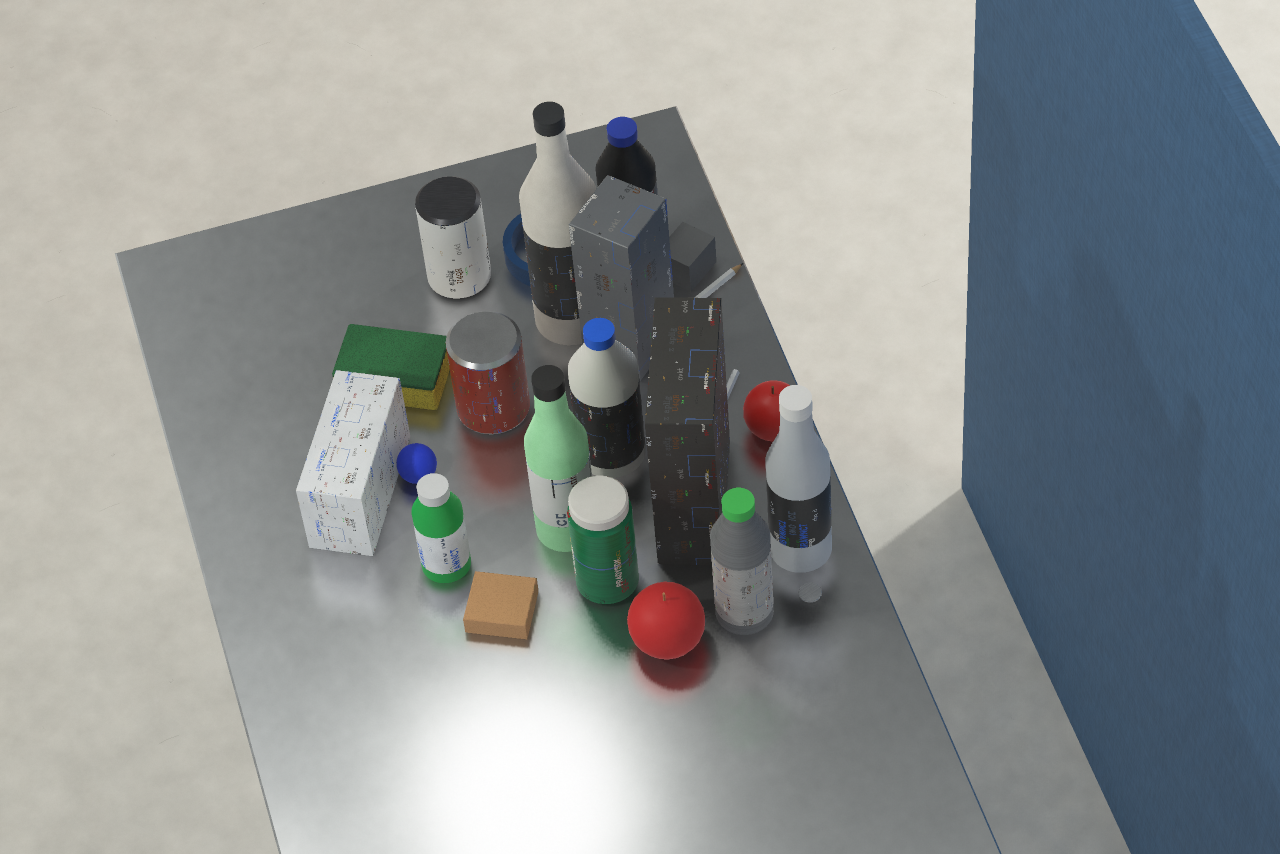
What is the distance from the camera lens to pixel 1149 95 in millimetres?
3088

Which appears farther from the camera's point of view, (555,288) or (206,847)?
(206,847)

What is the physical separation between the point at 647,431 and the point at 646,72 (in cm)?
182.2

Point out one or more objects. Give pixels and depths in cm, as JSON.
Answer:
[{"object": "bottle", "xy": [440, 530], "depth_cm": 311.3}, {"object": "box", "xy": [622, 262], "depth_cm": 318.1}]

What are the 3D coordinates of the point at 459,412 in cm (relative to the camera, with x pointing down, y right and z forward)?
(-1.4, -17.9, 328.5)

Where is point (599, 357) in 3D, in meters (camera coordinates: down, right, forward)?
(-0.066, -0.038, 3.128)

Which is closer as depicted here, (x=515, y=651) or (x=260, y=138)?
(x=515, y=651)

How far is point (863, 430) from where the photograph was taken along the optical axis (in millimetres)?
4338

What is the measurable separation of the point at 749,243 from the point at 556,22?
52.0 cm

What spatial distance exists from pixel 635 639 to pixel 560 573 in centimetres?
13.3

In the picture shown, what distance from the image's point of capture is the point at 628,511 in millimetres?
3074

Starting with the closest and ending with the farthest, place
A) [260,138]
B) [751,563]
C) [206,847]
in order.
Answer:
[751,563], [206,847], [260,138]

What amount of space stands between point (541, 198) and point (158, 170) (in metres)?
1.619

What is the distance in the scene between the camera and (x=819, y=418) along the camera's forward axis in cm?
435.5

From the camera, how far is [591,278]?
10.597 ft

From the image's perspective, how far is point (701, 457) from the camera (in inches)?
119.69

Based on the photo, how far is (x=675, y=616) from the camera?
10.050ft

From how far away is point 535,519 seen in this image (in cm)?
318.5
